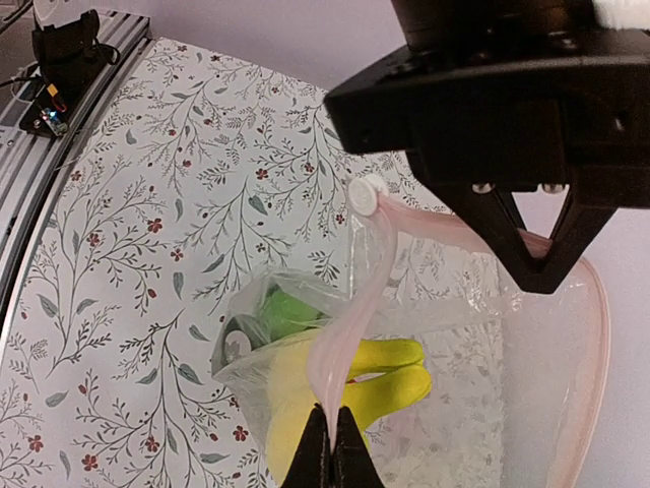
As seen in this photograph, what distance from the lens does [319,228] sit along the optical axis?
0.471 m

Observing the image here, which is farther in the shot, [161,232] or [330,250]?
[330,250]

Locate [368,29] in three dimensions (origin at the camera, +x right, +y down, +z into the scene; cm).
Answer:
(7.4, -37.6, 53.4)

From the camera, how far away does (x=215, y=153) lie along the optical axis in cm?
44.9

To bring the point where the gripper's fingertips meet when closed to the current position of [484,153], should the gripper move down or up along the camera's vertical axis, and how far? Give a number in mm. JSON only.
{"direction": "up", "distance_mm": 68}

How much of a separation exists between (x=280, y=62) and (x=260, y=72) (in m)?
0.080

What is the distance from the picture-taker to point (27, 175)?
31.8cm

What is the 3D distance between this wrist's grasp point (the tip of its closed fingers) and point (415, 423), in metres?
0.389

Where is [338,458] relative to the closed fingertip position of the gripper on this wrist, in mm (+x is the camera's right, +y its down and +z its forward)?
(1, -4, -27)

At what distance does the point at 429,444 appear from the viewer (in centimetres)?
40.5

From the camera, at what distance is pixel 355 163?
0.551 metres

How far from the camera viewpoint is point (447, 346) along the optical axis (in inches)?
18.99

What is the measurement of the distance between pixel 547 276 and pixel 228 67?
57.4 cm

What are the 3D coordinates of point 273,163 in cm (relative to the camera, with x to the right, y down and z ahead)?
(-7.5, -11.2, 48.3)

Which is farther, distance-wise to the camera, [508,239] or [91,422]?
[91,422]

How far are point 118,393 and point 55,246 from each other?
0.180 m

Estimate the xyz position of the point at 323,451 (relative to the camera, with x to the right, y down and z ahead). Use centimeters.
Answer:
(-0.1, 4.8, 6.9)

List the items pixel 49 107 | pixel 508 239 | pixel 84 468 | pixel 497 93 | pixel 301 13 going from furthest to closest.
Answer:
pixel 301 13
pixel 49 107
pixel 84 468
pixel 508 239
pixel 497 93

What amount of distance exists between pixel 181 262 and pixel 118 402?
17.2 centimetres

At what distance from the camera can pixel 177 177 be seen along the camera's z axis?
1.348 feet

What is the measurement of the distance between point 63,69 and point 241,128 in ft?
0.916

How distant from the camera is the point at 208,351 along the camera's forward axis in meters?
0.347

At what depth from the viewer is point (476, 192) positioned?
10.0cm

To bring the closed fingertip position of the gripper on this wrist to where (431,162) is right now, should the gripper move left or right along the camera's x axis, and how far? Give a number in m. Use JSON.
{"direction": "right", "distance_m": 0.019}

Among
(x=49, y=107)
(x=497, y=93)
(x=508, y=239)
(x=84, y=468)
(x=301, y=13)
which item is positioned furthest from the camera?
(x=301, y=13)

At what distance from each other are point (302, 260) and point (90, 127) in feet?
1.141
